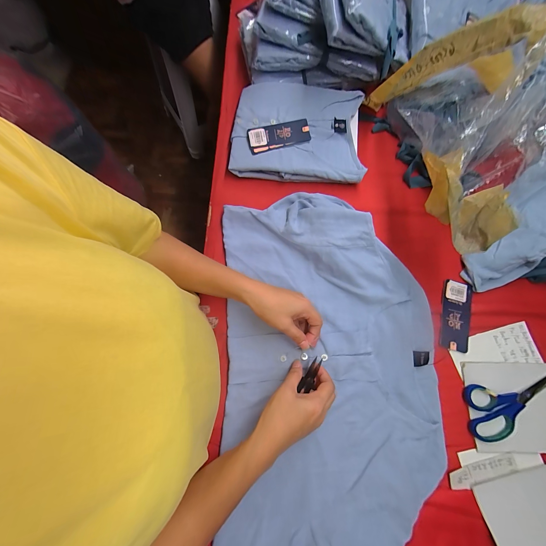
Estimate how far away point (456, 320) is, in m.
0.398
